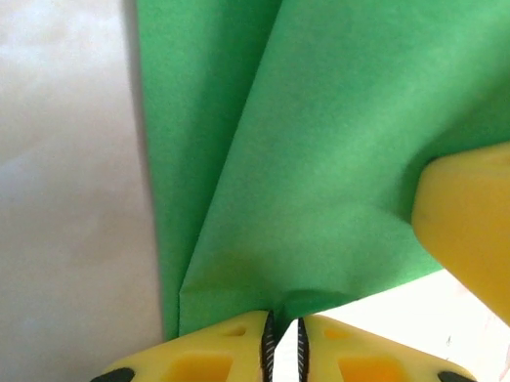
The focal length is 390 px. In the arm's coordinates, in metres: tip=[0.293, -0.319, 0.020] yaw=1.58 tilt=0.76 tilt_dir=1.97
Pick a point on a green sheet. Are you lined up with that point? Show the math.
Green sheet: pixel (307, 79)
Going straight down, the gripper lands at: (286, 331)
Error right in the image ≈ -0.011 m, after correcting for the viewing angle (in raw pixels, the point is right of the landing spot)
Error up in the image ≈ 0.057 m
Image right, in the arm's axes = (cos(yaw), sin(yaw)) = (cos(1.58), sin(1.58)) = (-0.009, 1.000)
Image up, in the arm's axes = (-sin(yaw), cos(yaw)) = (-1.000, -0.009)
Move = error right · image right + error up · image up = -0.011 · (-0.009, 1.000) + 0.057 · (-1.000, -0.009) = (-0.057, -0.012) m
Goal = tip + move = (0.293, -0.319) + (-0.057, -0.012) = (0.236, -0.331) m
Length of the move = √((-0.057)² + (-0.012)²) = 0.058 m
Lined up (within 0.02 m)? 0.058 ≥ 0.02, so no
